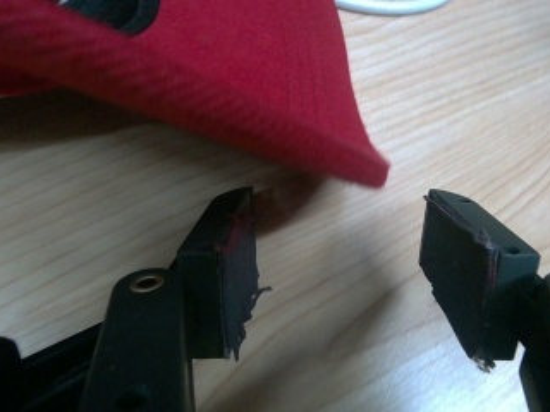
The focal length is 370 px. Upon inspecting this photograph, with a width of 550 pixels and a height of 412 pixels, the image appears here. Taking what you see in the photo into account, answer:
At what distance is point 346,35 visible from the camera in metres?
0.166

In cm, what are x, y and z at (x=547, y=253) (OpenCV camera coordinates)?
(9.8, 1.7, 12.5)

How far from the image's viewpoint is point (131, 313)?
62 mm

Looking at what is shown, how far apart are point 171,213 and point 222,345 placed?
56mm

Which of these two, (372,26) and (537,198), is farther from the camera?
(372,26)

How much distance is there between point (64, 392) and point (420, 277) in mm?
97

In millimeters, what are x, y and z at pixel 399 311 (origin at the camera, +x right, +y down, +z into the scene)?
(38, 32, 111)

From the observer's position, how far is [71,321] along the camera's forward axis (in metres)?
0.101

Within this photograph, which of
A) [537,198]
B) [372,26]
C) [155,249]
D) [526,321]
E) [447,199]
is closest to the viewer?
[526,321]

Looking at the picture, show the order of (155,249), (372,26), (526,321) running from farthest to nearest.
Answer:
(372,26) > (155,249) > (526,321)

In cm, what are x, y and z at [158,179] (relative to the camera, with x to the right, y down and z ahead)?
(-3.7, -0.9, 12.2)

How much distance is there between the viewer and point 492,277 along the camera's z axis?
0.218ft

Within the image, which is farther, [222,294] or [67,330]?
[67,330]

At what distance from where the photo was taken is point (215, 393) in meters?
0.096

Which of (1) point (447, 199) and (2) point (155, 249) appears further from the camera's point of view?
(2) point (155, 249)

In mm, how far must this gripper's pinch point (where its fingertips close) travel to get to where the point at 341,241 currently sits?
8

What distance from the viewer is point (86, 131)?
0.127 meters

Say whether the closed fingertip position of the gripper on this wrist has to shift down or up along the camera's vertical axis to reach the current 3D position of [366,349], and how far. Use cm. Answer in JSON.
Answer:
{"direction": "down", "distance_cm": 3.4}

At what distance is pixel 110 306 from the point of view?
0.207 ft

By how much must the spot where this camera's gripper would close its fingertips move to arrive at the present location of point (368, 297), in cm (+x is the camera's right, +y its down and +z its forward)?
(0.9, 2.0, -0.1)

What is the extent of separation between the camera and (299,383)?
0.325ft

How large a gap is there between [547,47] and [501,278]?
0.593 feet

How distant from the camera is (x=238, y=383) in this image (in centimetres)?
9.8

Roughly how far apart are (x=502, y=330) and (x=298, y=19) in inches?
5.43

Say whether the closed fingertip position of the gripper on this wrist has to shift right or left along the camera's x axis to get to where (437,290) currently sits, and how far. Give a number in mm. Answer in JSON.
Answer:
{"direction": "right", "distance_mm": 20}

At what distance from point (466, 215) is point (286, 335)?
0.058m

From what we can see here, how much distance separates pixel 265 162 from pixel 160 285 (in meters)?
0.071
